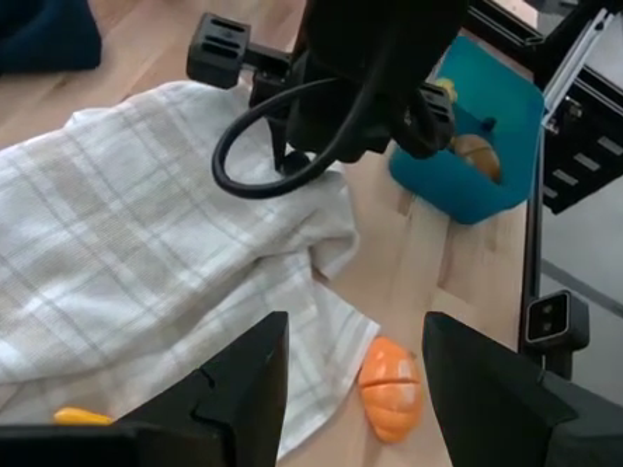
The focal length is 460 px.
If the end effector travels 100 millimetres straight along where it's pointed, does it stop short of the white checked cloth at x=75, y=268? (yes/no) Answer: Yes
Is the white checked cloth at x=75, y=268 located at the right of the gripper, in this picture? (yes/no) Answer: No
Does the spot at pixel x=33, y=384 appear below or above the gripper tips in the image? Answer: Below
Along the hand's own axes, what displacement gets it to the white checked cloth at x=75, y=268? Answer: Left by 160 millimetres; down by 45 millimetres; forward by 157 millimetres
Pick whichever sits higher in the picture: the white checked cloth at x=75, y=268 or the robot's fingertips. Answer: The white checked cloth at x=75, y=268
